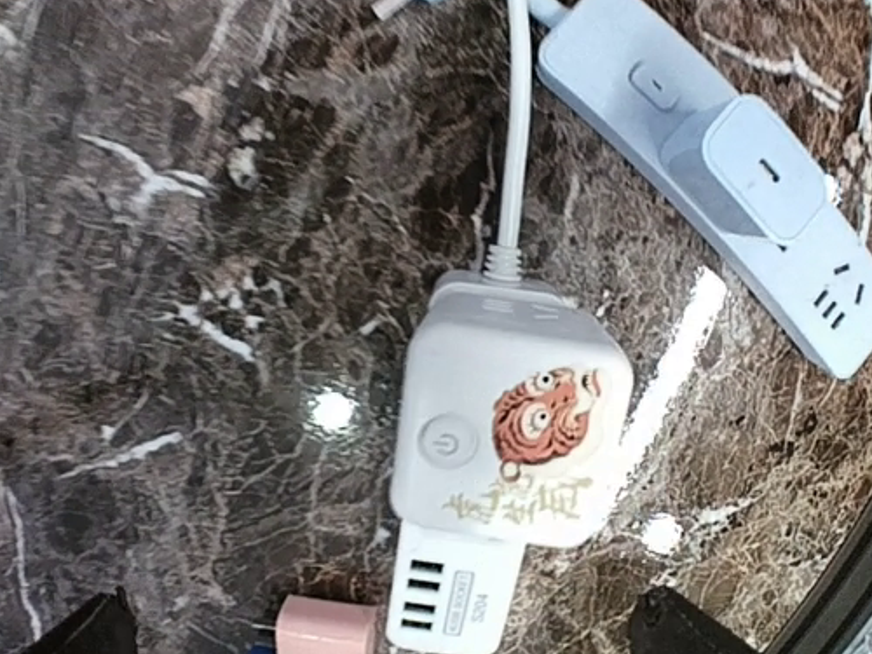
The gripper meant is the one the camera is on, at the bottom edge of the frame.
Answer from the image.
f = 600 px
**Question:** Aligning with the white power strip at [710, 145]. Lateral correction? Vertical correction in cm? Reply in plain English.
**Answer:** Shift it 8.7cm to the right and 7.3cm up.

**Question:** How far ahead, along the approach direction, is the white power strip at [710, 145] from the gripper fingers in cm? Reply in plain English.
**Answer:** I'd say 8.5cm.

